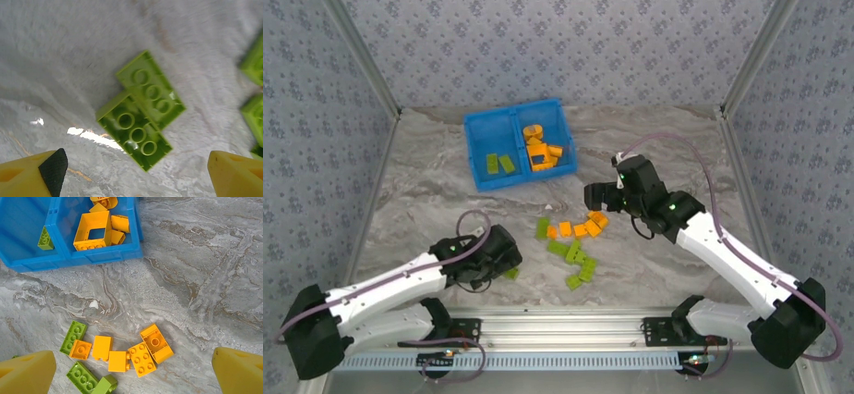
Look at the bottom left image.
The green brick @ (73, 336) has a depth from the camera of 31.6 cm.
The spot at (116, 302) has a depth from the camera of 32.7 cm.
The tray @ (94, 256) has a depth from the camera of 32.0 cm.
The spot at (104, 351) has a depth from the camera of 28.4 cm.
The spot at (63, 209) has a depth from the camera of 30.2 cm.
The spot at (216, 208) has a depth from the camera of 34.6 cm.
